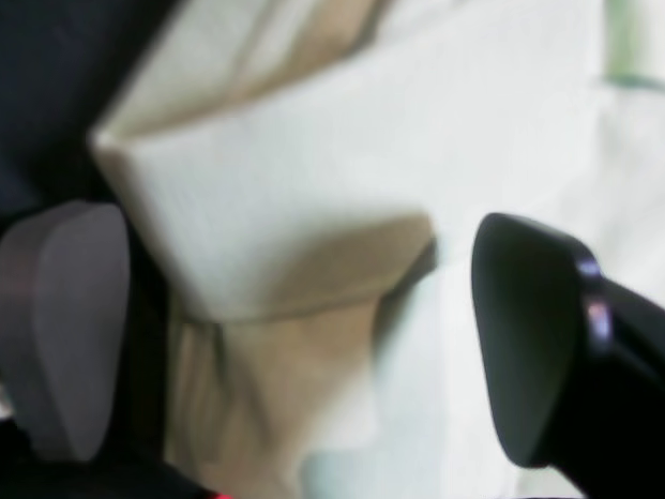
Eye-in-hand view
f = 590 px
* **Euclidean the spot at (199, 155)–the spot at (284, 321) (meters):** 0.048
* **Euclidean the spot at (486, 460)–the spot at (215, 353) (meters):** 0.089
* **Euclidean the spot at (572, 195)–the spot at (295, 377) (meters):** 0.095
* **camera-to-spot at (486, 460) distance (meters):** 0.177
